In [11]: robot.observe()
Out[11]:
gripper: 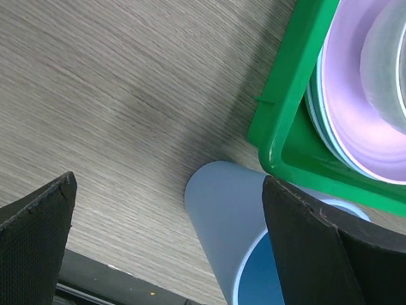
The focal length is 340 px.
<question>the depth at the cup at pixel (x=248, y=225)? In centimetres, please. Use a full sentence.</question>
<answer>The cup at pixel (x=248, y=225) lies at roughly 17.3 cm from the camera.</answer>
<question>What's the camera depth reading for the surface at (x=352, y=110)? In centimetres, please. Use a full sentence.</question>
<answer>The surface at (x=352, y=110) lies at roughly 28.9 cm from the camera.</answer>
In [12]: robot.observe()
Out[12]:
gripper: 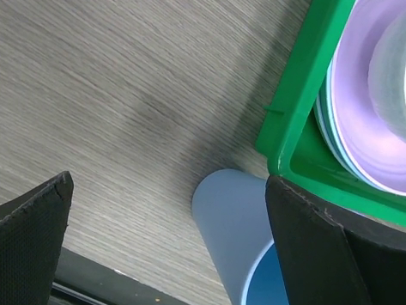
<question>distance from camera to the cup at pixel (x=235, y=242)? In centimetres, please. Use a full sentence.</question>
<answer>The cup at pixel (x=235, y=242) is at a depth of 18.1 cm.</answer>
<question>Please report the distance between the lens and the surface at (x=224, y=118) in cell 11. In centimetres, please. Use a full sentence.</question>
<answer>Along the camera's viewing axis, the surface at (x=224, y=118) in cell 11 is 27.9 cm out.</answer>
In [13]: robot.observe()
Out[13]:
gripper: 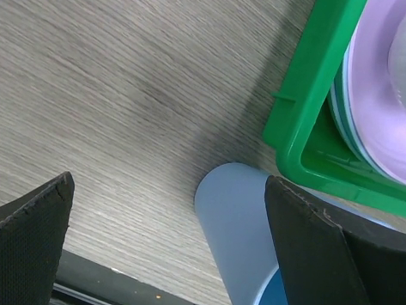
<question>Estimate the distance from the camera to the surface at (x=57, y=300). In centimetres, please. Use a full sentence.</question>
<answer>From the viewpoint of this photo, the surface at (x=57, y=300) is 25.6 cm away.</answer>
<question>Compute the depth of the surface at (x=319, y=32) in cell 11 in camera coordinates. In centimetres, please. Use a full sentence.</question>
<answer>The range from the camera to the surface at (x=319, y=32) in cell 11 is 22.2 cm.</answer>
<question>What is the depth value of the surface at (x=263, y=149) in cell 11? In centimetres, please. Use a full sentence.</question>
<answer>The scene depth at the surface at (x=263, y=149) in cell 11 is 23.3 cm.</answer>
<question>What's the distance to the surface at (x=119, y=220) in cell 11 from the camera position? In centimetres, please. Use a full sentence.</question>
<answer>From the look of it, the surface at (x=119, y=220) in cell 11 is 26.9 cm from the camera.</answer>
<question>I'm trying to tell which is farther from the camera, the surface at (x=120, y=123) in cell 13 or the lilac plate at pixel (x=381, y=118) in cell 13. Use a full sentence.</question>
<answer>Between the surface at (x=120, y=123) in cell 13 and the lilac plate at pixel (x=381, y=118) in cell 13, the object deeper in the scene is the lilac plate at pixel (x=381, y=118) in cell 13.</answer>
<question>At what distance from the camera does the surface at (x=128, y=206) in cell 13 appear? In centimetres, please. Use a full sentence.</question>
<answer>Relative to the camera, the surface at (x=128, y=206) in cell 13 sits at a depth of 25.1 cm.</answer>
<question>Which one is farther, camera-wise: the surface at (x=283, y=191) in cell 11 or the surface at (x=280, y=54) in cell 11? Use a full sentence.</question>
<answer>Checking the surface at (x=283, y=191) in cell 11 against the surface at (x=280, y=54) in cell 11, the farther from the camera turns out to be the surface at (x=280, y=54) in cell 11.</answer>
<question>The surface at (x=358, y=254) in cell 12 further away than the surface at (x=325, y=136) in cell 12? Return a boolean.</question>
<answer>false</answer>
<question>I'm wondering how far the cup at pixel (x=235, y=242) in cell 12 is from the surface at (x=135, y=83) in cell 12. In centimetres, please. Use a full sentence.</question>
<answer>As the crow flies, the surface at (x=135, y=83) in cell 12 to the cup at pixel (x=235, y=242) in cell 12 is 13.8 cm.</answer>
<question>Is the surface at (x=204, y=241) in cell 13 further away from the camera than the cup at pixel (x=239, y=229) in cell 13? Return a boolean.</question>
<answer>true</answer>
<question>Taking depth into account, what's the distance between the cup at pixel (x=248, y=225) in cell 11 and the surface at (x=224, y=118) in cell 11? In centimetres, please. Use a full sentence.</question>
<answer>The segment joining the cup at pixel (x=248, y=225) in cell 11 and the surface at (x=224, y=118) in cell 11 has a length of 12.4 cm.</answer>
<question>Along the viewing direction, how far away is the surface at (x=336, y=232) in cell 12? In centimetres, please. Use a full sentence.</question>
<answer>The estimated depth of the surface at (x=336, y=232) in cell 12 from the camera is 9.1 cm.</answer>
